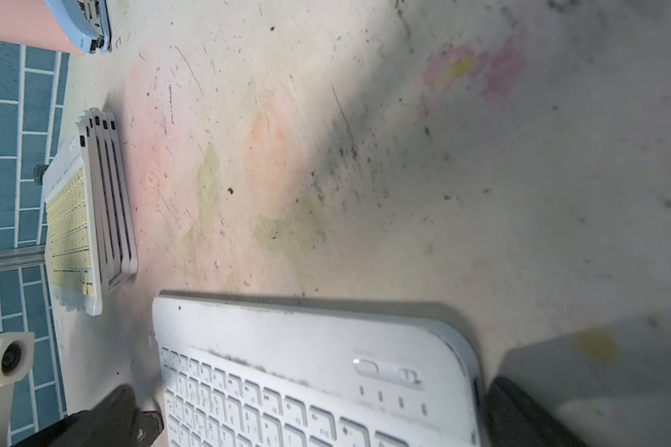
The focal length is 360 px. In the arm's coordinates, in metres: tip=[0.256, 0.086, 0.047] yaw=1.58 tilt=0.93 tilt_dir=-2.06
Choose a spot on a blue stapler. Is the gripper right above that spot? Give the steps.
Blue stapler: at (82, 13)
Going straight down, the gripper lands at: (386, 352)
Offset right in the picture: about -0.330 m
Offset up in the picture: about 0.188 m
Picture right, in the arm's axes = (cos(yaw), sin(yaw)) = (cos(1.58), sin(1.58)) = (-0.009, 1.000)
Picture up, in the arm's axes = (-sin(yaw), cos(yaw)) = (-1.000, -0.009)
Move = offset right * picture right + offset up * picture up = -0.330 * (-0.009, 1.000) + 0.188 * (-1.000, -0.009) = (-0.185, -0.332) m
Target = tip + move = (0.256, 0.086) + (-0.185, -0.332) = (0.071, -0.246) m
Length of the move = sqrt((-0.185)^2 + (-0.332)^2) = 0.380 m
Lined up (within 0.02 m)? 0.380 >= 0.02, so no
